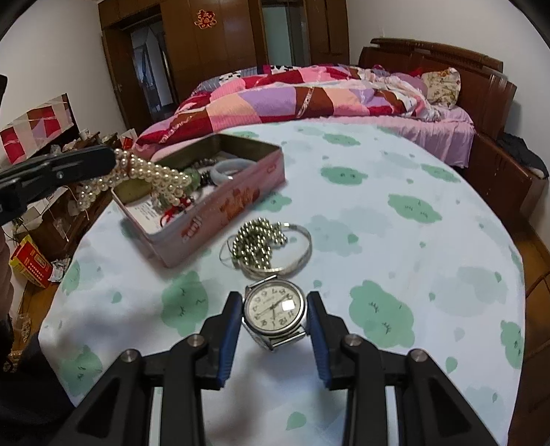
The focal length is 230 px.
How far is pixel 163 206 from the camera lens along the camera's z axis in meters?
0.270

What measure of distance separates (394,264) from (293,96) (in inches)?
37.24

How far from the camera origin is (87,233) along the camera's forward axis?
25.3 cm

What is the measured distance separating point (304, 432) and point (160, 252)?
187mm

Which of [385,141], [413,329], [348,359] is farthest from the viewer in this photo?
[385,141]

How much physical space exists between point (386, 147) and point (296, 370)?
0.368 metres

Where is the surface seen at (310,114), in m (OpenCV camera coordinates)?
(0.160, -0.491, 0.927)

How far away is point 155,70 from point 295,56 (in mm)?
2884

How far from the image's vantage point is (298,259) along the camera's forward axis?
0.197 meters

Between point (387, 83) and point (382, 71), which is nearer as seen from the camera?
point (387, 83)

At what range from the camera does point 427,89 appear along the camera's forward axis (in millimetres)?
1119

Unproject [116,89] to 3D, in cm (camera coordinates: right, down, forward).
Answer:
(-224.0, -198.0, 221.7)

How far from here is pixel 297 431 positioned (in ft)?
0.297

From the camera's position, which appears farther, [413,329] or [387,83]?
[387,83]

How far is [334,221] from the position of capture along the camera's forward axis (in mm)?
232

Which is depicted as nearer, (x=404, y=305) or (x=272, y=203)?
(x=404, y=305)

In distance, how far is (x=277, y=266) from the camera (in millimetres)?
198

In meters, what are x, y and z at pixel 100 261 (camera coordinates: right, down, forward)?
(-0.210, 0.042, 0.209)

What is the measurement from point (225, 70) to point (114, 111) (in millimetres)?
1667

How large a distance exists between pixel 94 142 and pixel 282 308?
230.6 centimetres

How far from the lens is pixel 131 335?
0.479 ft

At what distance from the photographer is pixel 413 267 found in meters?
0.176

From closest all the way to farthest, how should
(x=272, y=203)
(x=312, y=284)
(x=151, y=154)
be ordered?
(x=312, y=284) → (x=272, y=203) → (x=151, y=154)
